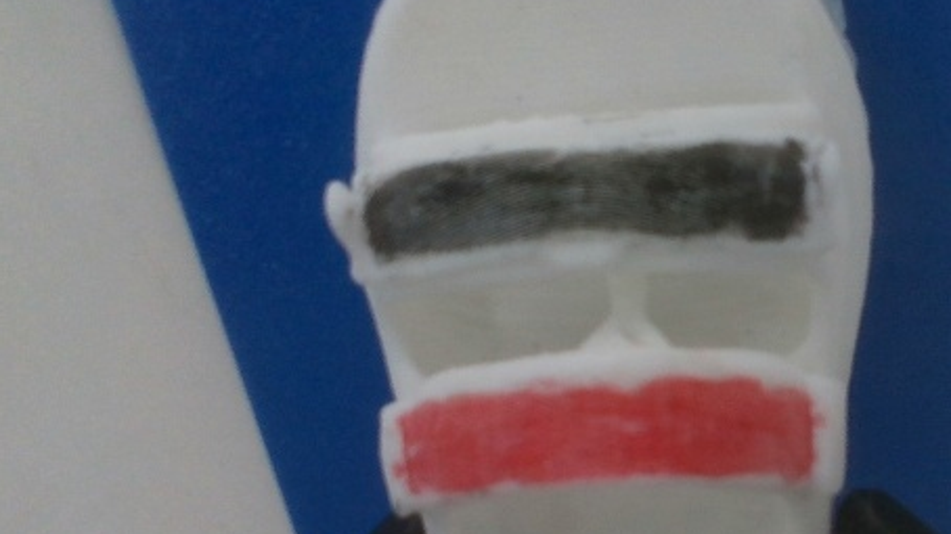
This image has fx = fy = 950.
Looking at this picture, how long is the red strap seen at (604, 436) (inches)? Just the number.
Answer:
1.4
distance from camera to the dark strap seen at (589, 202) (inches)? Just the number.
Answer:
3.0
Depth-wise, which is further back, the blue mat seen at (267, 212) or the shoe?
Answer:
blue mat
